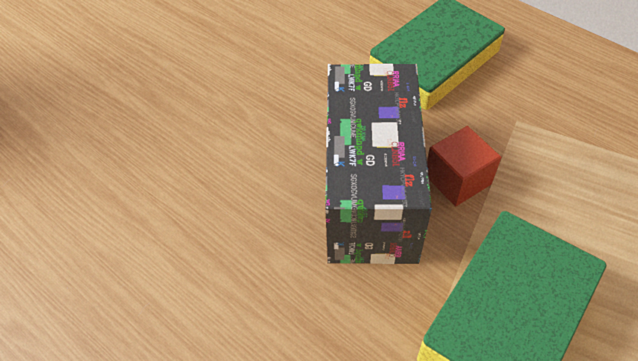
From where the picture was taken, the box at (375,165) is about 36.6 cm away.
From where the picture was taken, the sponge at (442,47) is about 49.0 cm away.
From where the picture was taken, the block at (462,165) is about 40.7 cm away.
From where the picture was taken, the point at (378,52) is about 48.9 cm away.
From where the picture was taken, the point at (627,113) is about 47.7 cm away.
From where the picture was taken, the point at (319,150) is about 46.5 cm away.
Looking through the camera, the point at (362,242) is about 38.2 cm away.
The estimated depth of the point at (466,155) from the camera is 41.2 cm.
